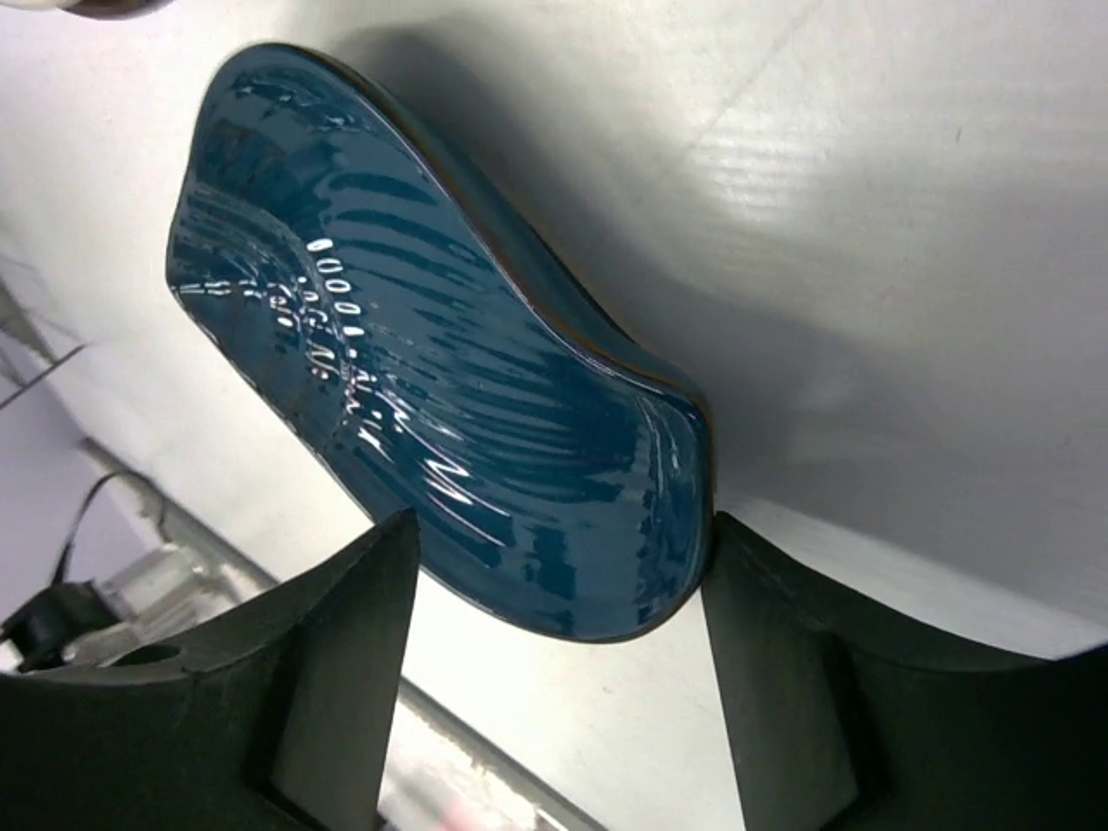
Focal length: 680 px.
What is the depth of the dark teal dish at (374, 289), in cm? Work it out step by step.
Physical span ≈ 16.3 cm
Edge pixels: (199, 118), (681, 600)
Apparent span = √((681 - 199)² + (600 - 118)²) = 682 px
Distance from the camera = focal length · physical span / apparent span = 680 · 16.3 / 682 = 16.3 cm
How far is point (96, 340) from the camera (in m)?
0.511
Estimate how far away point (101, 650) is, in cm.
63.2
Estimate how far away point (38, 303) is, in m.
0.568
